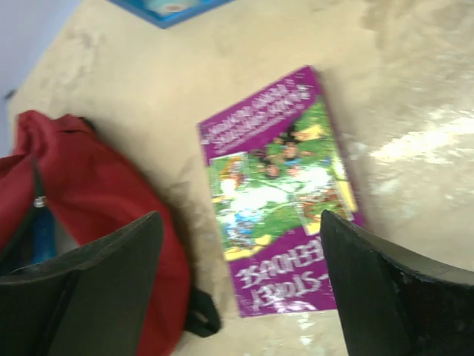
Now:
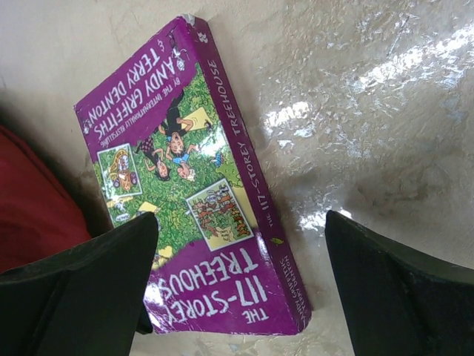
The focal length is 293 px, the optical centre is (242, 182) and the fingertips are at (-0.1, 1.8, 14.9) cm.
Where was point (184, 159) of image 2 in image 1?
[295, 162]
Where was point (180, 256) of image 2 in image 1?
[277, 243]
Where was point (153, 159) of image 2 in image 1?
[265, 163]
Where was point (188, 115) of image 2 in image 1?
[303, 129]
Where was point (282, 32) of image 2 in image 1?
[378, 80]
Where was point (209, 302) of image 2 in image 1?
[301, 282]
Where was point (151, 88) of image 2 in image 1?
[273, 111]
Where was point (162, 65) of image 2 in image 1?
[286, 95]
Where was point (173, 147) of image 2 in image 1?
[285, 153]
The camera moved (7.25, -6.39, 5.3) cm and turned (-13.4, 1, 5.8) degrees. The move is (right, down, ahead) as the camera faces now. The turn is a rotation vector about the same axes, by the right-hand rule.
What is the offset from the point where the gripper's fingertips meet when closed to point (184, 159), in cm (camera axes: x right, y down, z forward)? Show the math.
Same point in image 1: (295, 162)
Lens distortion: small
Without the rotation = (295, 162) rotated by (13.4, -1, -5.8) degrees = (286, 86)
Disparity in x = 286 - 184 = 102 px
Pixels from centre = 286 - 242 = 44 px
Depth = (focal length * move right - pixels from centre * move ahead) / disparity = (293 * 7.25 - 44 * 5.3) / 102 = (2124.25 - 233.2) / 102 = 1891.05 / 102 = 18.5 cm
Right of the camera = (x - centre x) * depth / focal length = (184 - 242) * 18.5 / 293 = -3.7 cm
Down from the camera = (y - centre y) * depth / focal length = (159 - 182) * 18.5 / 293 = -1.5 cm
From the fingertips = (right, down, depth) - fingertips = (-3.7, -1.5, 18.5) - (-0.1, 1.8, 14.9) = (-3.6, -3.3, 3.6) cm
Would the fingertips close on that exact spot? no
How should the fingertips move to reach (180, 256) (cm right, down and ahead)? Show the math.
Same point in image 1: (277, 243)
Lens distortion: small
Without the rotation = (277, 243) rotated by (13.4, -1, -5.8) degrees = (274, 170)
Disparity in x = 274 - 180 = 94 px
Pixels from centre = 274 - 242 = 32 px
Depth = (focal length * move right - pixels from centre * move ahead) / disparity = (293 * 7.25 - 32 * 5.3) / 94 = (2124.25 - 169.6) / 94 = 1954.65 / 94 = 20.8 cm
Right of the camera = (x - centre x) * depth / focal length = (180 - 242) * 20.8 / 293 = -4.4 cm
Down from the camera = (y - centre y) * depth / focal length = (256 - 182) * 20.8 / 293 = 5.3 cm
From the fingertips = (right, down, depth) - fingertips = (-4.4, 5.3, 20.8) - (-0.1, 1.8, 14.9) = (-4.3, 3.5, 5.9) cm
Would the fingertips close on that exact spot? no
